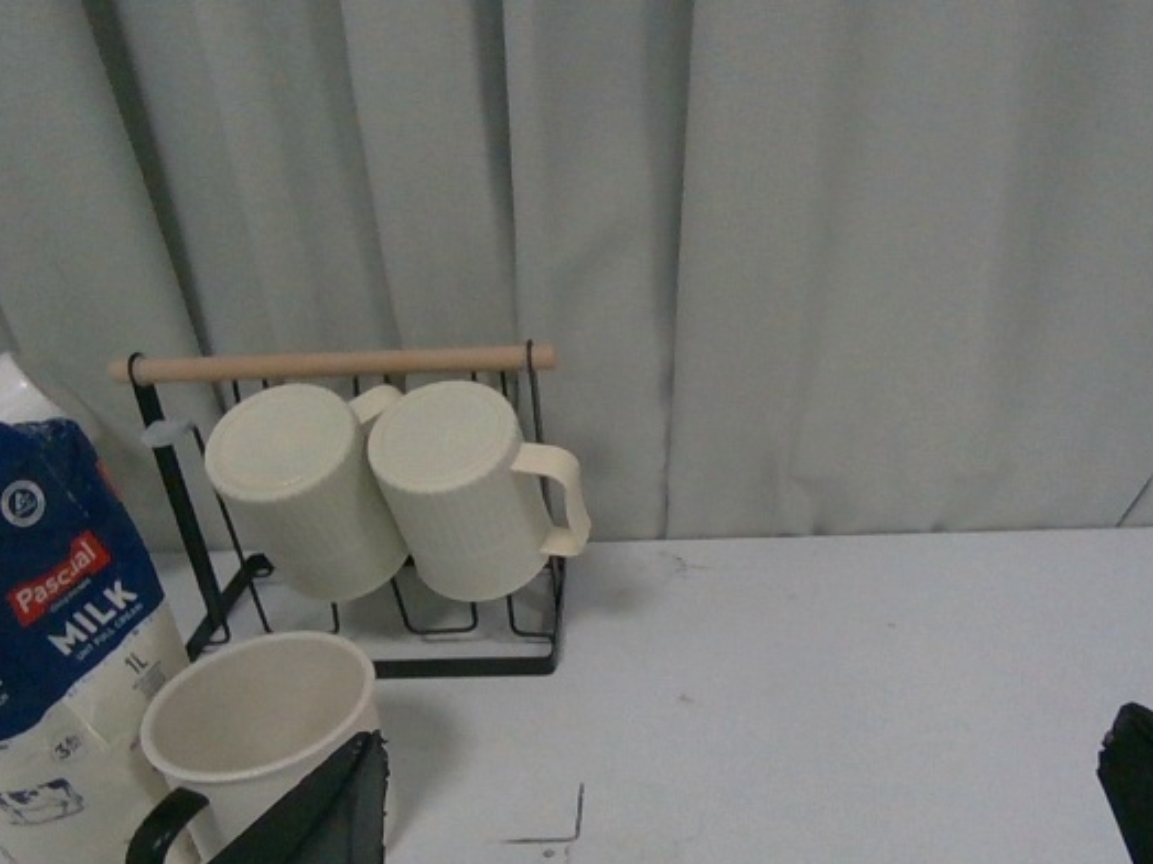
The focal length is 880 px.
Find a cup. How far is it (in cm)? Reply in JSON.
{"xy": [457, 472], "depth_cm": 42.0}
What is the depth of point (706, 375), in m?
0.549
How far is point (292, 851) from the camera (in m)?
0.079
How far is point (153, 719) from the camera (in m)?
0.360
